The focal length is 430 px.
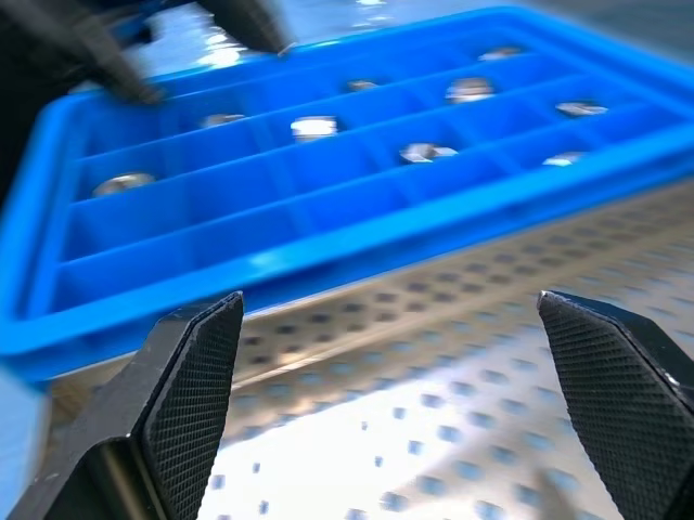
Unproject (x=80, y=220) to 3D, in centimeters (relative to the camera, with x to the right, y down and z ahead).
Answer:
(-13.0, -2.1, 21.4)

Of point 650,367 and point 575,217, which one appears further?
point 575,217

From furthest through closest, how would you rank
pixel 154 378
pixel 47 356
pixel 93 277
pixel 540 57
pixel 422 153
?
pixel 540 57, pixel 422 153, pixel 93 277, pixel 47 356, pixel 154 378

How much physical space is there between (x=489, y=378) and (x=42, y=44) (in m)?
0.20

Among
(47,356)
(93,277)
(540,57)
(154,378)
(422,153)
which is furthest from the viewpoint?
(540,57)

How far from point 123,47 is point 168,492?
0.441 feet

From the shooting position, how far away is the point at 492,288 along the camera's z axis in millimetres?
195

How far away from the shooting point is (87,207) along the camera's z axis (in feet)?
0.70

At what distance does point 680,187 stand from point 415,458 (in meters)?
0.18

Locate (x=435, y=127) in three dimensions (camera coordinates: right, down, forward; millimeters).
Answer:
(58, -81, 255)

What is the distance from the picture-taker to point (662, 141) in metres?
0.18

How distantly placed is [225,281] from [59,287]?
80 mm

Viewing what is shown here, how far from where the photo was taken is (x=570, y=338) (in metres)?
0.09

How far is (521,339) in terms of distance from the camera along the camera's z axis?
182mm

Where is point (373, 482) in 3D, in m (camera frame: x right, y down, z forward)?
(0.012, 0.077, 0.147)

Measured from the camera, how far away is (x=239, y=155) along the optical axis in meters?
0.27

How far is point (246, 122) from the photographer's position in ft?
0.86

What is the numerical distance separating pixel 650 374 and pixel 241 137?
0.808ft

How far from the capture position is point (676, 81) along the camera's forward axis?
231 millimetres

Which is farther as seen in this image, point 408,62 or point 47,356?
point 408,62

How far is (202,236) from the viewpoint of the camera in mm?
193

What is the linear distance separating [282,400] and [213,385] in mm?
93

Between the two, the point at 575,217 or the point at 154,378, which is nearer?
the point at 154,378
